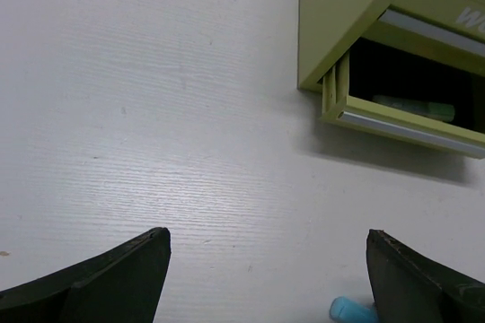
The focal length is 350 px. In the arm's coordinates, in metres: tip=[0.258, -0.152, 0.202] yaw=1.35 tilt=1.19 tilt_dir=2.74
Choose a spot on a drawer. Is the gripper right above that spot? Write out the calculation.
Drawer: pixel (374, 70)
Spot straight below the gripper: (189, 265)
Error right in the picture ≈ 0.192 m
Error up in the picture ≈ 0.231 m
Picture right, in the arm's axes = (cos(yaw), sin(yaw)) = (cos(1.35), sin(1.35)) = (0.219, 0.976)
Picture up, in the arm's axes = (-sin(yaw), cos(yaw)) = (-0.976, 0.219)
Move = error right · picture right + error up · picture up = 0.192 · (0.219, 0.976) + 0.231 · (-0.976, 0.219) = (-0.183, 0.238) m
Goal = tip + move = (0.258, -0.152) + (-0.183, 0.238) = (0.075, 0.086) m
Distance to move = √((-0.183)² + 0.238²) = 0.300 m
Lined up (within 0.02 m)? 0.300 ≥ 0.02, so no
